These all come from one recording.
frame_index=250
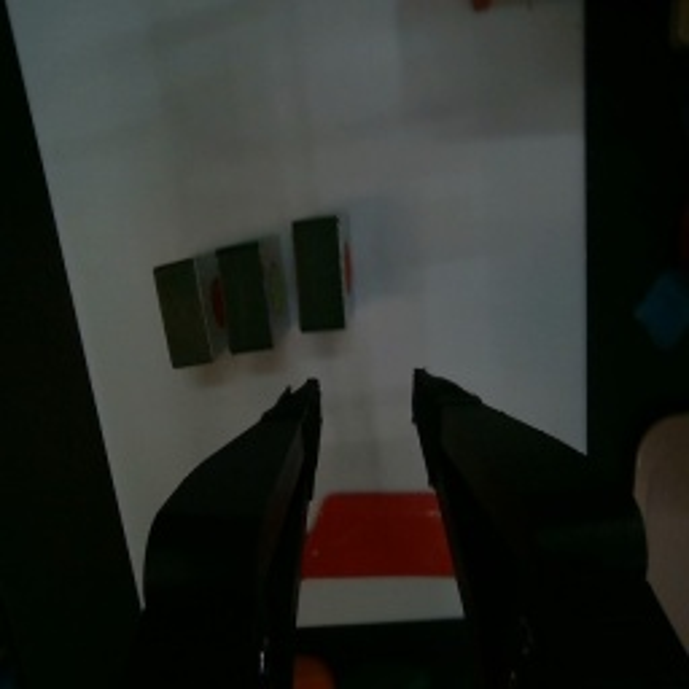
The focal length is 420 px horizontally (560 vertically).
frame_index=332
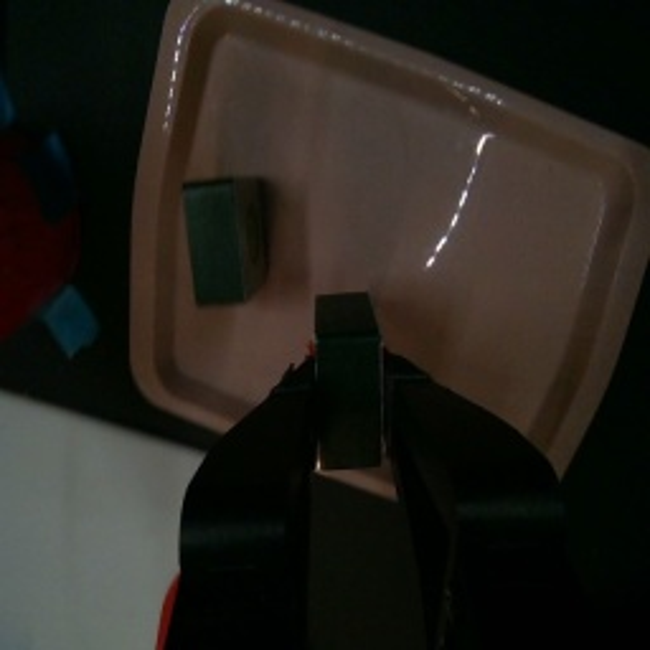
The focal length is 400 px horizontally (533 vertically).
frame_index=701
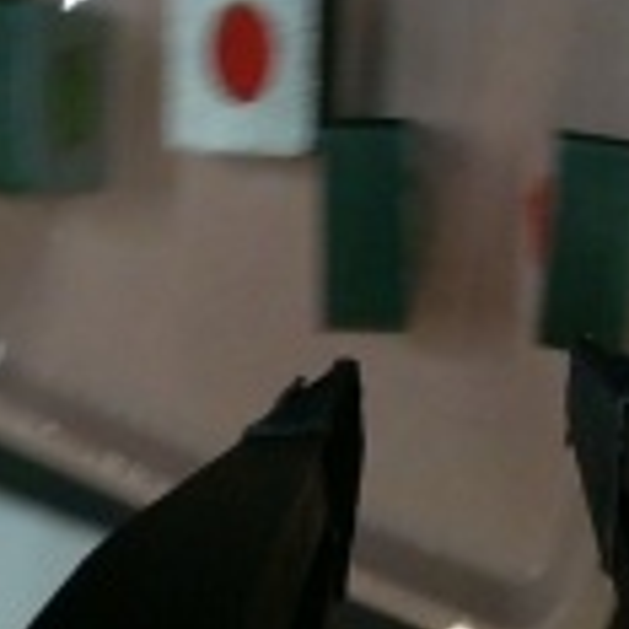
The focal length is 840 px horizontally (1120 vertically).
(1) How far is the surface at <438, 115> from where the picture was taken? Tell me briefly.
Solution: The surface at <438, 115> sits about 10.2in away.
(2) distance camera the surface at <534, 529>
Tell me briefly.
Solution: Depth: 10.1in.
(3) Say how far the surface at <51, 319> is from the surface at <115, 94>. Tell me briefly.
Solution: It's about 2.4in.
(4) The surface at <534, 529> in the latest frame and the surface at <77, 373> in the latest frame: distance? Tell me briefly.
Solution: roughly 6.2in
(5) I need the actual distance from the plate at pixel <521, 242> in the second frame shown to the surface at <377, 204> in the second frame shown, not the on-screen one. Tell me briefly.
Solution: I'd say 2.6in.
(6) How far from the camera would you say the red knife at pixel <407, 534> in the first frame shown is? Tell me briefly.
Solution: Estimated at 9.2in.
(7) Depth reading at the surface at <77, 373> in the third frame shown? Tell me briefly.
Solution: I'd estimate 11.7in.
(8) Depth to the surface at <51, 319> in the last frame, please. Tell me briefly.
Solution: 11.8in from the camera.
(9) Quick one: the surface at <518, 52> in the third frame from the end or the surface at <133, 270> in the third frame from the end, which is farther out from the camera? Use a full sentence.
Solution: My answer is the surface at <133, 270> in the third frame from the end.
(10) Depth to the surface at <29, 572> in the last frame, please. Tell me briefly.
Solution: Close to 12.4in.
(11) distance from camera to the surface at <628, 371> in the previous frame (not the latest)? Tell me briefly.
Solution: I'd estimate 7.2in.
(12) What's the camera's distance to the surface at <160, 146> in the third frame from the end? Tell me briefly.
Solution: Roughly 8.5in from the viewpoint.
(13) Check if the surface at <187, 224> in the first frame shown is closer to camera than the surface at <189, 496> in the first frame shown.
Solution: no
